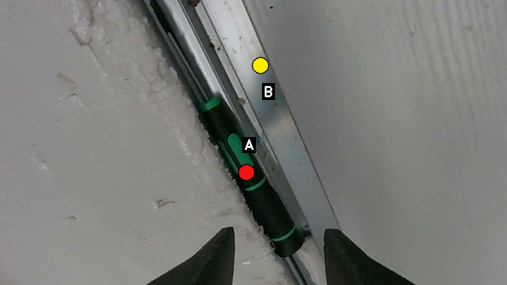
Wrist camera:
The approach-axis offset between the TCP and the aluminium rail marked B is 2 inches.
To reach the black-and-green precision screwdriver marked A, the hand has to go left.
